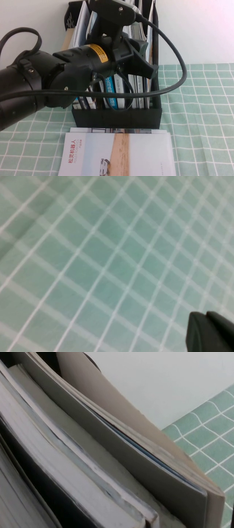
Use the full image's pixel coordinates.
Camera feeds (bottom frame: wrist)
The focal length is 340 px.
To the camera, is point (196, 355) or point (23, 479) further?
point (196, 355)

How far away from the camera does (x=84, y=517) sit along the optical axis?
0.139m

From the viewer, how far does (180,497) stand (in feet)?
0.501

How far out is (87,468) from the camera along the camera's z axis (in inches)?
5.98

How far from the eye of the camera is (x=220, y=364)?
593 mm

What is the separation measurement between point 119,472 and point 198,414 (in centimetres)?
48.2

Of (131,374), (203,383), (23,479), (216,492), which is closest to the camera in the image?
(216,492)

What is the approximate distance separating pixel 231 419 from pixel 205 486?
511mm

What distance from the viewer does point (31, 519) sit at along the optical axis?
162 millimetres

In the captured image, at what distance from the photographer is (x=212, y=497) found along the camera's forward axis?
0.139 metres

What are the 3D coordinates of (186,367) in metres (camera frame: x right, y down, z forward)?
(0.109, -0.114, 0.533)

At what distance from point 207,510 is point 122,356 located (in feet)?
1.031

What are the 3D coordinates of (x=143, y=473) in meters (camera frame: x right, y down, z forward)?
(0.013, 0.017, 0.168)

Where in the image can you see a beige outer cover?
(89, 385)

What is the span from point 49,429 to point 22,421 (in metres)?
0.017

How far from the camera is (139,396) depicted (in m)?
0.496

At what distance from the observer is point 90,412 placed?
18.5cm
